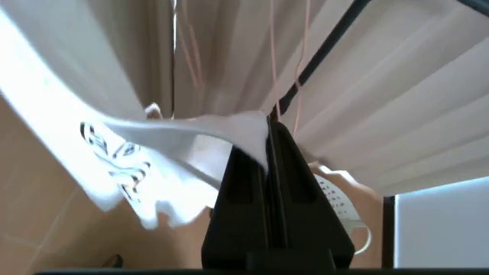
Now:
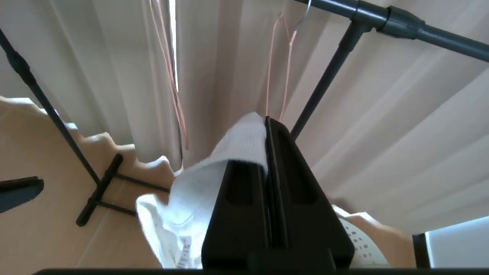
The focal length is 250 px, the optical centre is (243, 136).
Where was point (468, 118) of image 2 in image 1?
[459, 86]
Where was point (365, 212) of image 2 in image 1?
[345, 171]
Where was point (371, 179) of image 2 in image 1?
[356, 141]
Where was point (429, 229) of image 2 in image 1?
[400, 192]
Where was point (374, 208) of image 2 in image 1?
[354, 168]
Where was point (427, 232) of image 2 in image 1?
[397, 195]
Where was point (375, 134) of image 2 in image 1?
[368, 96]
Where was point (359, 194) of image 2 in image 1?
[342, 154]
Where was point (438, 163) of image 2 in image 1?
[421, 129]
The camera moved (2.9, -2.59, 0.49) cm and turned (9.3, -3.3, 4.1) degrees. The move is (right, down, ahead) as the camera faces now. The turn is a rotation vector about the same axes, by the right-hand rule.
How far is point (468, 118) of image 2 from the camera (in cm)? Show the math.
Same point in image 1: (459, 86)
Lens distortion: small
Without the rotation = (459, 86) rotated by (-9.3, 3.3, -4.1) degrees = (477, 110)
Disparity in x = 477 - 468 = 9 px, too small to triangulate
Estimated depth ≈ 69.5 cm
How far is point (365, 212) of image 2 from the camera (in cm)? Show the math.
Same point in image 1: (345, 171)
Lens distortion: small
Without the rotation = (345, 171) rotated by (-9.3, 3.3, -4.1) degrees = (370, 207)
Disparity in x = 370 - 365 = 5 px, too small to triangulate
Estimated depth ≈ 136.5 cm
